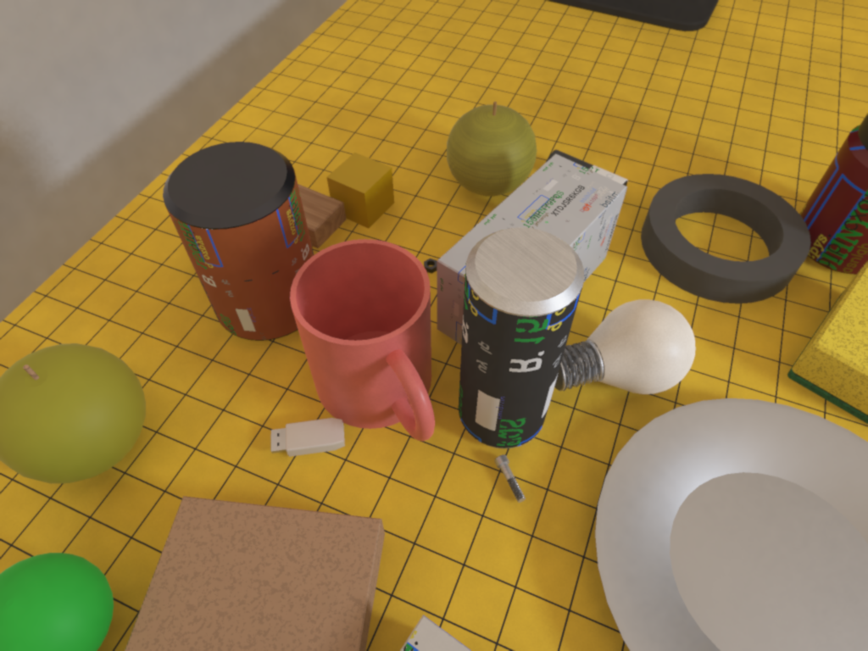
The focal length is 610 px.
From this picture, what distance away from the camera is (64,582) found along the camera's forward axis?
27.2cm

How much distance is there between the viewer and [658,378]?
0.351 meters

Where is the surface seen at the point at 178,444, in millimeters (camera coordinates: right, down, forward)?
(-153, 71, 367)

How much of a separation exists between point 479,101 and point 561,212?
9.60 inches

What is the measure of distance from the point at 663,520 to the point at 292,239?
26.1cm

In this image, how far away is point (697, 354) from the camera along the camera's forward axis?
0.404 m

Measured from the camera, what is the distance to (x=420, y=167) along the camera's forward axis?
1.718 ft

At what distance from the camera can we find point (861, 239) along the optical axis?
41.6 cm

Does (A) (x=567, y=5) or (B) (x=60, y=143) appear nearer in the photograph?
(B) (x=60, y=143)

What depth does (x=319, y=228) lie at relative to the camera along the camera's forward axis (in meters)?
0.455

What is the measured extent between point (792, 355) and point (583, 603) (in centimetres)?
22.0

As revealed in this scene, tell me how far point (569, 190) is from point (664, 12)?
0.400 metres

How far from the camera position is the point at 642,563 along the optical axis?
0.313 meters

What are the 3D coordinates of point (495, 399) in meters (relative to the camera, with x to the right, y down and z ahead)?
(0.032, 0.038, 0.318)

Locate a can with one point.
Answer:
[514, 332]

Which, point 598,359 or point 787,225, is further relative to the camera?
point 787,225

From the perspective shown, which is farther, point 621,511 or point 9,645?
point 621,511

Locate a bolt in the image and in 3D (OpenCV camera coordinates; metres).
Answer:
(509, 476), at (0.043, 0.085, 0.347)

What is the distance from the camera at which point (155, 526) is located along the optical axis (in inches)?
13.26
